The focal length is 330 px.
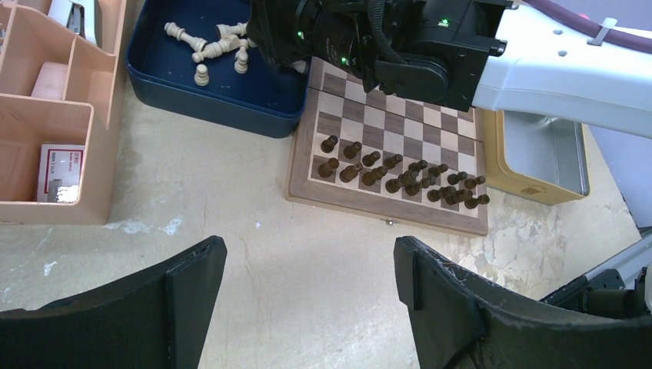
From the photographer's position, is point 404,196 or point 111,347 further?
point 404,196

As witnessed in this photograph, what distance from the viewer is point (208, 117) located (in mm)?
375

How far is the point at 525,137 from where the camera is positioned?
57.9 cm

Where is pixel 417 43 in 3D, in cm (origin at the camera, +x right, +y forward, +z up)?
(6.1, 23.1, 10.1)

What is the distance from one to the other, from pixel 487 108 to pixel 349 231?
0.723 ft

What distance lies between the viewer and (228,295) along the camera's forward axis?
0.345 meters

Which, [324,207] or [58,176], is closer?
[58,176]

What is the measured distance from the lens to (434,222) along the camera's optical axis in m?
0.435

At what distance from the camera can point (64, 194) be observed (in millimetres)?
298

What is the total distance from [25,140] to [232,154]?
0.182 meters

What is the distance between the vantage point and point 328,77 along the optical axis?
1.419 feet

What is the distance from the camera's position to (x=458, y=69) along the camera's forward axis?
0.234 meters

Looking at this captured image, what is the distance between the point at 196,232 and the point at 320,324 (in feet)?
0.557

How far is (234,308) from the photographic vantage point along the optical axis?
34.3 cm

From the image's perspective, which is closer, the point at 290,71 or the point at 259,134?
the point at 259,134

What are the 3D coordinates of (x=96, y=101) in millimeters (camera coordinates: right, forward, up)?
(-233, 325, 85)

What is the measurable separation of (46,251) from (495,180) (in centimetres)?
55.0

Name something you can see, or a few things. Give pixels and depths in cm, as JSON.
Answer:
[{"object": "board", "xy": [399, 123], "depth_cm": 45.5}]
